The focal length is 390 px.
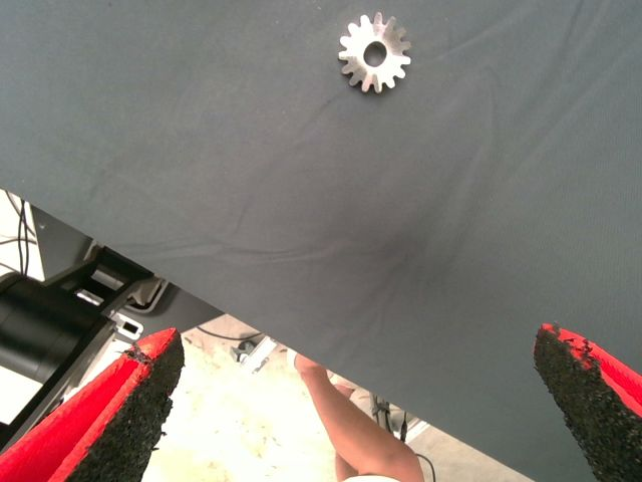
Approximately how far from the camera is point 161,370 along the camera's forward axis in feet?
0.28

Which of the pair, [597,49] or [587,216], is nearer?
[597,49]

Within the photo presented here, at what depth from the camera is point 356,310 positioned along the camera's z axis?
37.1 centimetres

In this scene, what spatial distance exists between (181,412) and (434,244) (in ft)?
4.77

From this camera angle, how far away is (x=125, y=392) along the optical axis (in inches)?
2.92

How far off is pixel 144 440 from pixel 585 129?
356 mm

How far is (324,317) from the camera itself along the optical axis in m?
0.37

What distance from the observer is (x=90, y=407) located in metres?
0.07

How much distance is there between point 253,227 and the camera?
1.103ft

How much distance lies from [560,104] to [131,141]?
0.34 metres

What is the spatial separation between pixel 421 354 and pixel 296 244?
175 millimetres

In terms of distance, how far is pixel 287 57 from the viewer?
28.4 cm

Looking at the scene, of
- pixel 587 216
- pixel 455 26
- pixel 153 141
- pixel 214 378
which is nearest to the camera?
pixel 455 26

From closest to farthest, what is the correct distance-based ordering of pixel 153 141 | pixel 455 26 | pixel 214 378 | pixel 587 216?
1. pixel 455 26
2. pixel 153 141
3. pixel 587 216
4. pixel 214 378

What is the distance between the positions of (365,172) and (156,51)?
18.1cm

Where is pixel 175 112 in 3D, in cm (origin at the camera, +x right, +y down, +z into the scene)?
(-11.8, -9.5, 29.6)

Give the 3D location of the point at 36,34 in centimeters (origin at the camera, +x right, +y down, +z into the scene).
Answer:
(-20.6, -14.2, 27.1)

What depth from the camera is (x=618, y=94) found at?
0.29 metres

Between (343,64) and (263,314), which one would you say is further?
(263,314)

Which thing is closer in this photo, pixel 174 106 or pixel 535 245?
pixel 174 106

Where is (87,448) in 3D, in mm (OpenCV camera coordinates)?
(-40, 35, 63)

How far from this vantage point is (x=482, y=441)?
44.5 cm

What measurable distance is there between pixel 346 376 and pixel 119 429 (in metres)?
0.35
